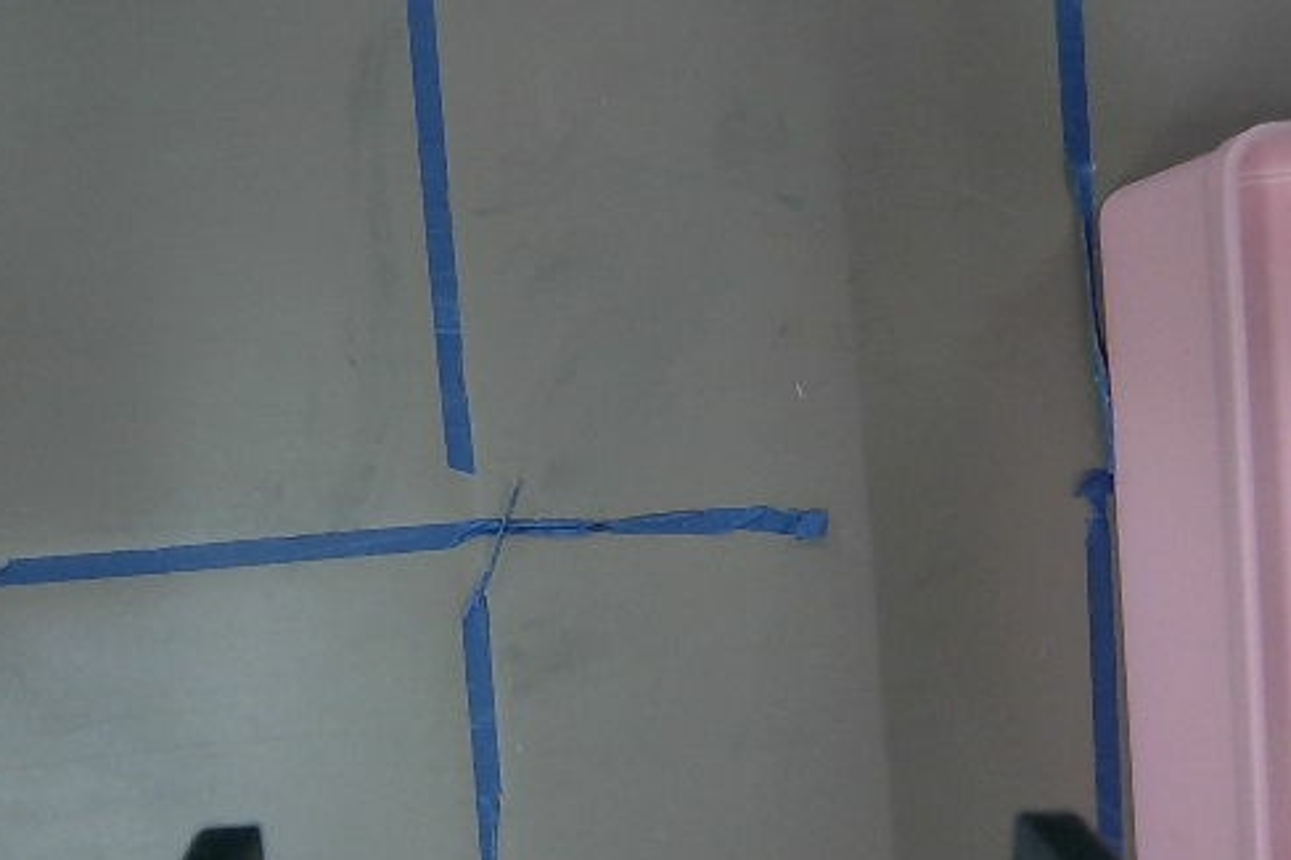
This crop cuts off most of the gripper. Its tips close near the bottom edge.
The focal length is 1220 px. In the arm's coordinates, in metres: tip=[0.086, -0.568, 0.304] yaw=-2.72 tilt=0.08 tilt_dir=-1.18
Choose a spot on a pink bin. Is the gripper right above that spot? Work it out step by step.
Pink bin: pixel (1242, 858)
Going straight down, the gripper lands at: (573, 546)
Error right in the image ~ 0.206 m
Error up in the image ~ -0.090 m
Image right, in the arm's axes = (cos(yaw), sin(yaw)) = (cos(-2.72), sin(-2.72)) = (-0.912, -0.409)
Image up, in the arm's axes = (-sin(yaw), cos(yaw)) = (0.409, -0.912)
Move = error right * image right + error up * image up = 0.206 * (-0.912, -0.409) + (-0.090) * (0.409, -0.912) = (-0.225, -0.002) m
New position = tip + move = (0.086, -0.568) + (-0.225, -0.002) = (-0.139, -0.570) m
Length of the move = sqrt((-0.225)**2 + (-0.002)**2) = 0.225 m
Lined up (within 0.02 m)? 0.225 >= 0.02, so no
